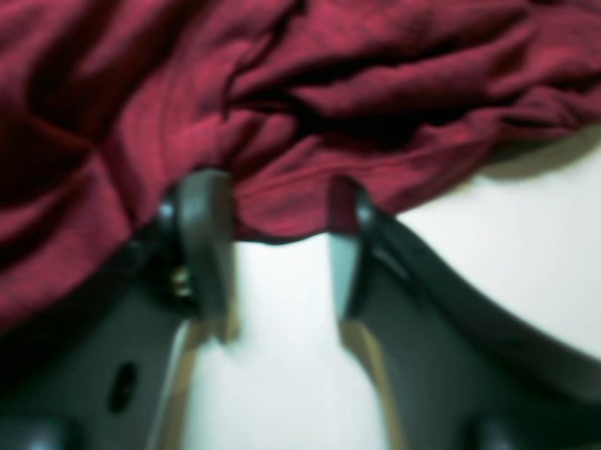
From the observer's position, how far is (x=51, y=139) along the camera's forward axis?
0.102 metres

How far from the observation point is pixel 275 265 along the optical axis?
0.358 feet

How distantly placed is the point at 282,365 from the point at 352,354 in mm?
22

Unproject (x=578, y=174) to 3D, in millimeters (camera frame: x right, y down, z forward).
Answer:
(103, -19, 134)

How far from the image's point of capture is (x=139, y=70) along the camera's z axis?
11.1 cm

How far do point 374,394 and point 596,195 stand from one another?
110 mm

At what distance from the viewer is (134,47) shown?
4.18 inches

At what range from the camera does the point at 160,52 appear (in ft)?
0.372

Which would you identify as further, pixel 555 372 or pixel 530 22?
pixel 530 22

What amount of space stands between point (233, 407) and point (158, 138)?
0.281 ft

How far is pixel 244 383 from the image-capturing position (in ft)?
0.326

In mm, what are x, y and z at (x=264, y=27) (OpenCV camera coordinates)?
(-12, -65, 112)

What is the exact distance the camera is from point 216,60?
4.40 inches

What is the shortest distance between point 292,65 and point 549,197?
0.337 feet

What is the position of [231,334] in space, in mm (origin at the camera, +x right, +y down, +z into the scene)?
(-21, 33, 102)

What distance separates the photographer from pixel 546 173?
131 mm

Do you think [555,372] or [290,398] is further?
[290,398]

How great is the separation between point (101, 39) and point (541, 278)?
164 mm

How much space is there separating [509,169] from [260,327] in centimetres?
10.5

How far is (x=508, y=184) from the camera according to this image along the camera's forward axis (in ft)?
0.420

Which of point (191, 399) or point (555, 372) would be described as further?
point (191, 399)
